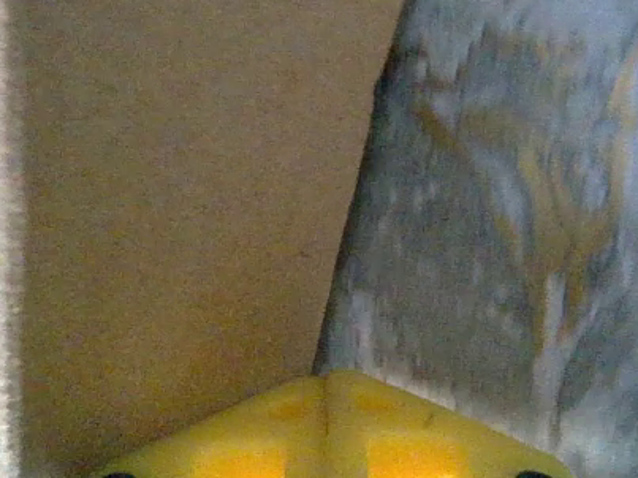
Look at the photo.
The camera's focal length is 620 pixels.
need to line up on the box at (205, 108), how much each way
Measure in cm. No need to be exact. Number only. Count right and down as positive.

[-1, -5]

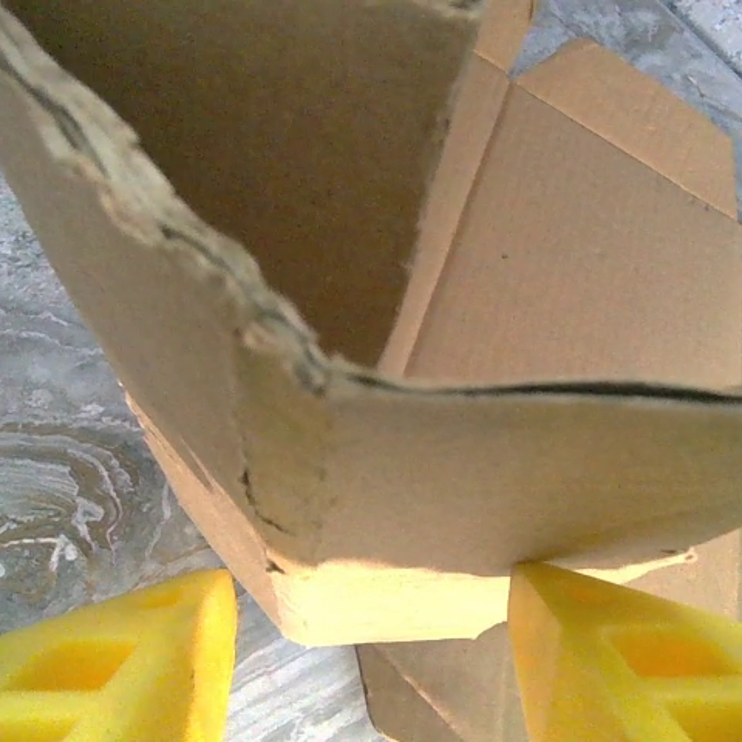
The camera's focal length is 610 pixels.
need to line up on the box at (323, 466), how much each way
Measure in cm. No need to be exact. Number only. Use signs: + is right and down.

[0, -4]

